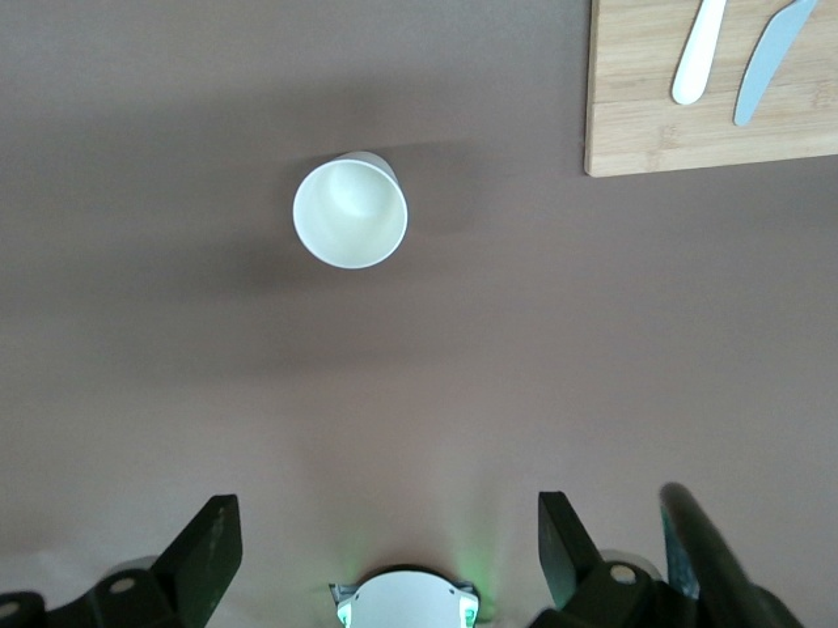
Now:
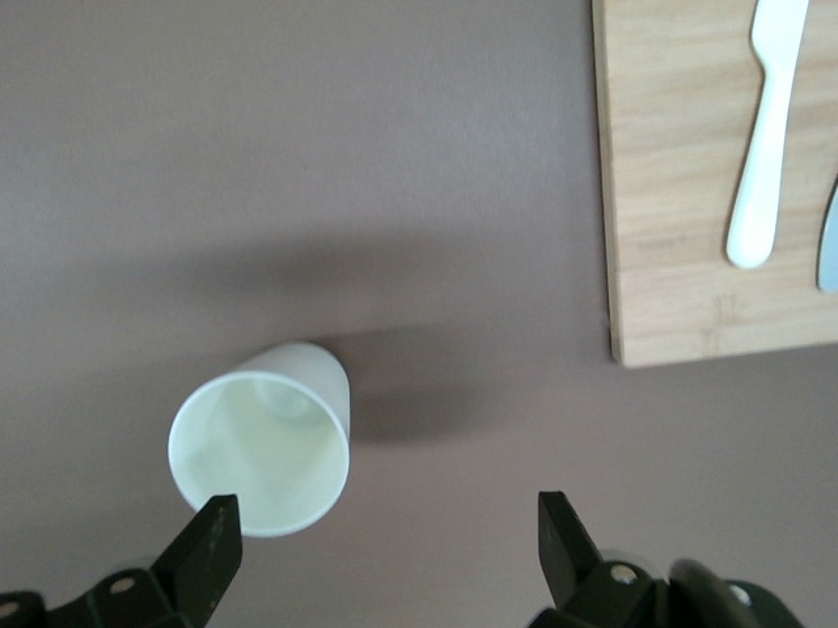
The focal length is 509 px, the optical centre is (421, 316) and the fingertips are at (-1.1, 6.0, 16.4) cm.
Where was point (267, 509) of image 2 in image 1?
[347, 256]
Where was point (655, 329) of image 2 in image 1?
[615, 149]
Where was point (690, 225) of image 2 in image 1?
[649, 70]
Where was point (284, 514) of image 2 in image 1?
[359, 259]
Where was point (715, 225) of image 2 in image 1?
[667, 71]
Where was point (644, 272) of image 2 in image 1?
[612, 105]
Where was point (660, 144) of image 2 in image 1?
[634, 4]
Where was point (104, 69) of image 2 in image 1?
out of view
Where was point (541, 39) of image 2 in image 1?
out of view
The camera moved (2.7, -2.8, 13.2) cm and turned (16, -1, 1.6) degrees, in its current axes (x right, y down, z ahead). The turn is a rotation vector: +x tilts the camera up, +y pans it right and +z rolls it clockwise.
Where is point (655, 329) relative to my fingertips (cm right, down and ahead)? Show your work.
In image 1: (615, 149)
Lens distortion: small
Without the rotation = (615, 149) rotated by (-16, 1, -1.6) degrees = (613, 291)
Disparity in x = 613 - 655 = -42 px
Pixels from centre = 613 - 421 = 192 px
Depth = (focal length * move right - pixels from centre * move ahead) / disparity = (509 * 2.7 - 192 * 13.2) / (-42) = (1374.3 - 2534.4) / (-42) = -1160.1 / (-42) = 27.6 cm
Right of the camera = (x - centre x) * depth / focal length = (655 - 421) * 27.6 / 509 = 12.7 cm
Down from the camera = (y - centre y) * depth / focal length = (329 - 316) * 27.6 / 509 = 0.7 cm
From the fingertips = (right, down, depth) - fingertips = (12.7, 0.7, 27.6) - (-1.1, 6.0, 16.4) = (13.8, -5.3, 11.2) cm
If I closed now, would that point be between the fingertips? no
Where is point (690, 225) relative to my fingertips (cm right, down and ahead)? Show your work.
In image 1: (649, 70)
Lens distortion: small
Without the rotation = (649, 70) rotated by (-16, 1, -1.6) degrees = (635, 221)
Disparity in x = 635 - 690 = -55 px
Pixels from centre = 635 - 421 = 214 px
Depth = (focal length * move right - pixels from centre * move ahead) / disparity = (509 * 2.7 - 214 * 13.2) / (-55) = (1374.3 - 2824.8) / (-55) = -1450.5 / (-55) = 26.4 cm
Right of the camera = (x - centre x) * depth / focal length = (690 - 421) * 26.4 / 509 = 14.0 cm
Down from the camera = (y - centre y) * depth / focal length = (225 - 316) * 26.4 / 509 = -4.7 cm
From the fingertips = (right, down, depth) - fingertips = (14.0, -4.7, 26.4) - (-1.1, 6.0, 16.4) = (15.1, -10.7, 10.0) cm
If I closed now, would that point be between the fingertips? no
